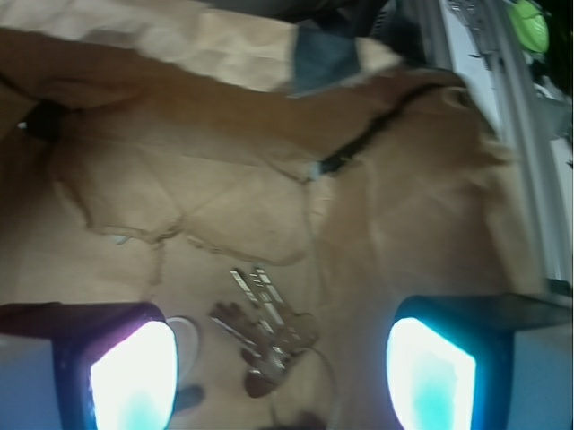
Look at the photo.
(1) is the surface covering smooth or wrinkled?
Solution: it's wrinkled, with creases and ragged edges.
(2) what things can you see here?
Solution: there's a bunch of what look like silver keys, brown paper, dark strips that look like tape, a metal rail, something bright green in the corner and two glowing gripper fingers.
(3) Say the depth of pixel x=326, y=335. I need it in mm.
Solution: 170
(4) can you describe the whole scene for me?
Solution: a gripper with two brightly glowing fingers is over a surface covered in creased brown paper, with a small bunch of metal items that look like keys lying between the fingers. dark strips that look like tape are stuck to the paper, and a metal rail runs along the right side. the picture is a bit blurry.
